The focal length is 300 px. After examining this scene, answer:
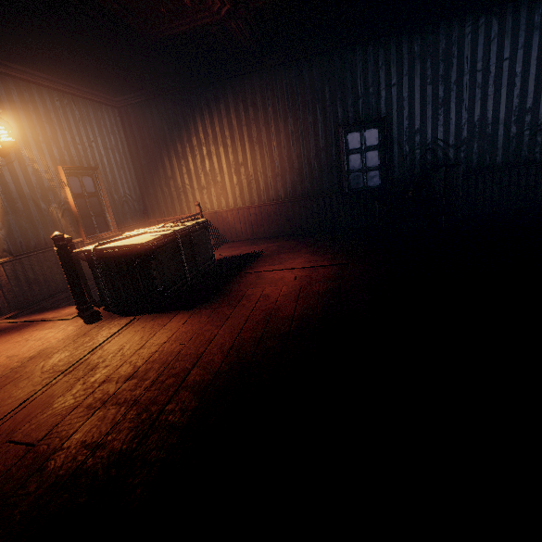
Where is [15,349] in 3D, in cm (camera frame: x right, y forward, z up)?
(-294, 329, -91)

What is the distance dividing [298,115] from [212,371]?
637 cm

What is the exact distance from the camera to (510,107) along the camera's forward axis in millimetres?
6137

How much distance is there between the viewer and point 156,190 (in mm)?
8061

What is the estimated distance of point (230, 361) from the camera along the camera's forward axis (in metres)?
2.44

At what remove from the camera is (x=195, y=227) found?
5109 millimetres

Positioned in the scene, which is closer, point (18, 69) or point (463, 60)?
point (18, 69)

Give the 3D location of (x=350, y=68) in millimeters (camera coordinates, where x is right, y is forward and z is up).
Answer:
(1671, 6419, 4288)

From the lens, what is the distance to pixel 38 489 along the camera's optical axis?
1502 mm

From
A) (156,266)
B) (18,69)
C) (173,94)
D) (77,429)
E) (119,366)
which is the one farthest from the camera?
(173,94)

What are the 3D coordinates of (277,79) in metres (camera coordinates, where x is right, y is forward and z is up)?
(0.13, 6.72, 4.29)

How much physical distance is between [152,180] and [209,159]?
1.76 meters

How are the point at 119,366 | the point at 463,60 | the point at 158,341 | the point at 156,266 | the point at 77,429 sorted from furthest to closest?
the point at 463,60, the point at 156,266, the point at 158,341, the point at 119,366, the point at 77,429

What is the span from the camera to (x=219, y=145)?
740cm

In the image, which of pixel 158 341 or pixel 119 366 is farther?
pixel 158 341

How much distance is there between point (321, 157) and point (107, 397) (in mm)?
6530

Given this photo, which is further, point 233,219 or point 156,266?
point 233,219

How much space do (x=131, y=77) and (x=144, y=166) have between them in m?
2.10

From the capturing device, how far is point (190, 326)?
3206 millimetres

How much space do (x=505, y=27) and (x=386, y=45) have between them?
207cm

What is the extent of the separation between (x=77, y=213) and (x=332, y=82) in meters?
6.07

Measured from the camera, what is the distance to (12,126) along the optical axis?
4.95 metres

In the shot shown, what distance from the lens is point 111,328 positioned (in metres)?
3.41
